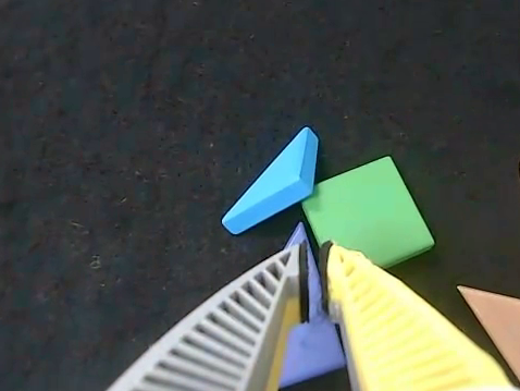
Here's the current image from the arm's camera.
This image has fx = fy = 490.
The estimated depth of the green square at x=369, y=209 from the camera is 16.8 centimeters.
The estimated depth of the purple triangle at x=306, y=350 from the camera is 14.9 centimeters.
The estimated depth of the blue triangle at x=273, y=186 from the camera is 16.5 centimeters.
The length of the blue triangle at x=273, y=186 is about 3.9 centimeters.
